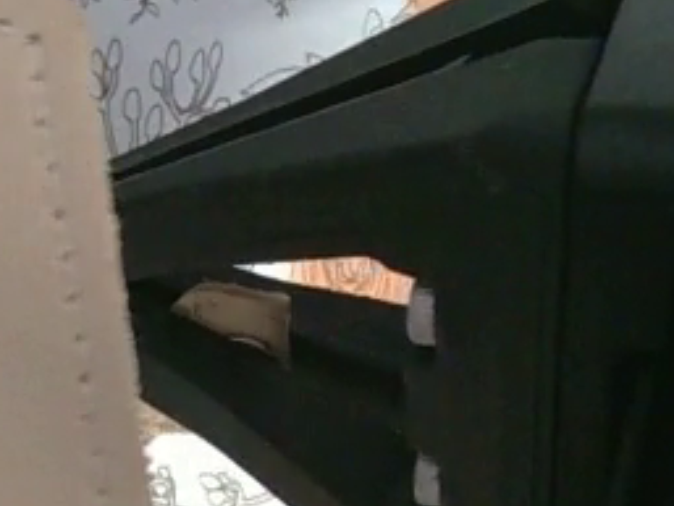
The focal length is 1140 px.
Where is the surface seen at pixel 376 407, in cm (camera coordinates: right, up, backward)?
(0.5, -2.0, -14.5)

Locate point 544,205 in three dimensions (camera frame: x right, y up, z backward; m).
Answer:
(0.016, 0.003, -0.096)

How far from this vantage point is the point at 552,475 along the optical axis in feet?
0.36

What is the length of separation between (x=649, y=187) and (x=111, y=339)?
0.04 m

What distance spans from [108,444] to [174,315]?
0.244ft

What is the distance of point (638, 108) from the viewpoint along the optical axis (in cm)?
9.5

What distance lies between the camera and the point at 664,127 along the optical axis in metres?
0.09

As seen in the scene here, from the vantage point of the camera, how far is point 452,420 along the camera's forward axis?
0.11m

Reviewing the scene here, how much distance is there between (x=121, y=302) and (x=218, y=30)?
11.9 cm

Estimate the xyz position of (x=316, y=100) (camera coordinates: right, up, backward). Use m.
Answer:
(-0.003, 0.017, -0.130)

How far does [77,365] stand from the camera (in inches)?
2.81

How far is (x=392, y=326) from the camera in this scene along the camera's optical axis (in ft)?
0.50

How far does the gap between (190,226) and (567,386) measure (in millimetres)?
43

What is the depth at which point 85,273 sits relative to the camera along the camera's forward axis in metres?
0.07

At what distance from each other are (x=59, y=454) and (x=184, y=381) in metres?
0.07

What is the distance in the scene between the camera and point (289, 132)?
11.7 cm

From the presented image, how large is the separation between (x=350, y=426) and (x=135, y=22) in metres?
0.07

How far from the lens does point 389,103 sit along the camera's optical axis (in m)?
0.11
